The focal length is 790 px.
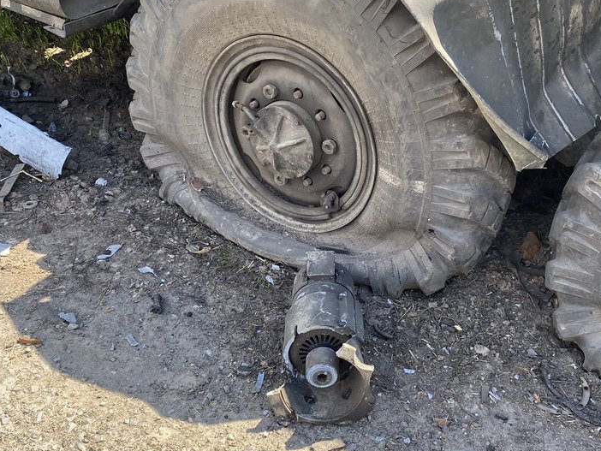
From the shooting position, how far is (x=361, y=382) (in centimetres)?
258

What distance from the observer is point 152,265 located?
3333mm

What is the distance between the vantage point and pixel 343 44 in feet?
8.91

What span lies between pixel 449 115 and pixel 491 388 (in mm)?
951

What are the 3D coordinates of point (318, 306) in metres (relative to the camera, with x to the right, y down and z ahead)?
(0.06, 0.27, 2.64)

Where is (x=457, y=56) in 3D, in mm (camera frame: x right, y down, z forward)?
(467, -502, 2303)

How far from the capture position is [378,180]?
2.91 m

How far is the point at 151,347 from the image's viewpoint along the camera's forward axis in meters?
2.93

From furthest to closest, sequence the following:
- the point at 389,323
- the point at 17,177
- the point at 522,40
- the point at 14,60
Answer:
the point at 14,60 → the point at 17,177 → the point at 389,323 → the point at 522,40

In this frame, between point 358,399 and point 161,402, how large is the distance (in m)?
0.66

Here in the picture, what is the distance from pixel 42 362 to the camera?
285cm

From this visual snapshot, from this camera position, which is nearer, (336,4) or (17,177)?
(336,4)

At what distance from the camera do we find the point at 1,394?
2.71m

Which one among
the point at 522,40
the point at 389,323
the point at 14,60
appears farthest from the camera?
the point at 14,60

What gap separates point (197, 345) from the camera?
2.93 metres

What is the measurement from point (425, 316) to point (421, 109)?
82 centimetres

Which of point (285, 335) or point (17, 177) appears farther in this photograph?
point (17, 177)

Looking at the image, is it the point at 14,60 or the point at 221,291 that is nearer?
the point at 221,291

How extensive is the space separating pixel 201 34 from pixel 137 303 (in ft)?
3.54

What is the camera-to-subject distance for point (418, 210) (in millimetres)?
2824

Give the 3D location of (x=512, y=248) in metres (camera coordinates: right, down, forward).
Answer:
(0.90, 0.10, 3.28)

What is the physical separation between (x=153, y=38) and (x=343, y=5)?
1.00 m

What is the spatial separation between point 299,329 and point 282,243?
2.47 ft
